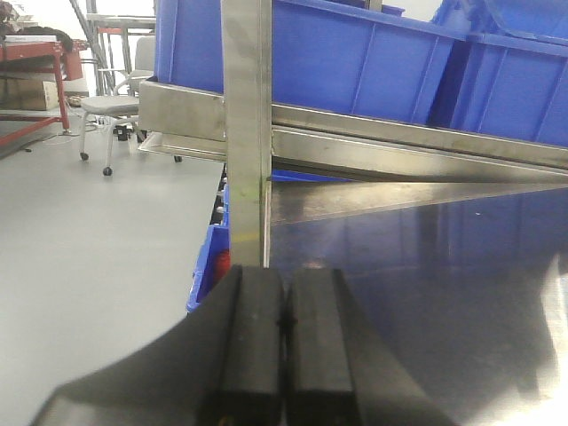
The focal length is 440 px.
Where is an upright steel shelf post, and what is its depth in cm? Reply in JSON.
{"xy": [246, 134], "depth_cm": 61.4}
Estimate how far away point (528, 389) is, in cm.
28.7
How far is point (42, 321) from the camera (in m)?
1.537
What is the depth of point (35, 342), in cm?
144.1
